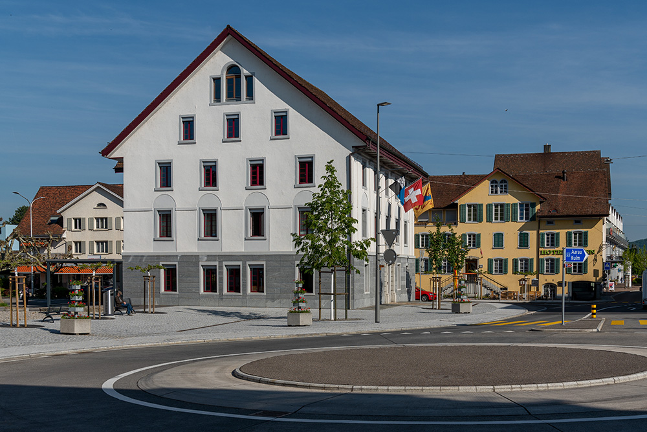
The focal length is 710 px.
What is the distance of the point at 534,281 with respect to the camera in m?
66.5

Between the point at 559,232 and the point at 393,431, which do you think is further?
the point at 559,232

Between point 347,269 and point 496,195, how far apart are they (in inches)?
1669

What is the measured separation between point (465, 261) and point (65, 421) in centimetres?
6555

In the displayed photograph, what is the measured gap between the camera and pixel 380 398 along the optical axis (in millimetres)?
11359

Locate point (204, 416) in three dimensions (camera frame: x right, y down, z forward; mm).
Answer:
(-1746, 2940, 10406)

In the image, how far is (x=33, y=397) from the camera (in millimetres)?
12430

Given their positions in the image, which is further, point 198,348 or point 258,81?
point 258,81

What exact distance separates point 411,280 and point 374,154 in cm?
1546

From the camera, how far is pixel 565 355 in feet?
53.4

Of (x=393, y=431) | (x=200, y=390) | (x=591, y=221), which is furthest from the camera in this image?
(x=591, y=221)

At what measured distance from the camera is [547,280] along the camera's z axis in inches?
2721

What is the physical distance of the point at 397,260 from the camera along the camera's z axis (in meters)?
53.1

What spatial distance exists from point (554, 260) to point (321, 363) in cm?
5817

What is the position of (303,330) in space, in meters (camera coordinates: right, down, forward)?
(-0.76, 4.43, 27.39)

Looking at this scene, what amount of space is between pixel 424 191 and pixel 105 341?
1239 inches

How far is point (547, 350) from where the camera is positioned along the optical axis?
1780 cm

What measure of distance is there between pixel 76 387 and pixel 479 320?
2386cm

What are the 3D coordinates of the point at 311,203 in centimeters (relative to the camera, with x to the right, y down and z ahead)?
(-55, -57, 3278)

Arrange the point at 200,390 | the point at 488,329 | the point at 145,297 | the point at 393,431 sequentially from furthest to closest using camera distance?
the point at 145,297 → the point at 488,329 → the point at 200,390 → the point at 393,431

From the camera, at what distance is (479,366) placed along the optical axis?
14.6 meters

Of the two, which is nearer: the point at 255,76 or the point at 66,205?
the point at 255,76

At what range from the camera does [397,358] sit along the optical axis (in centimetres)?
1630
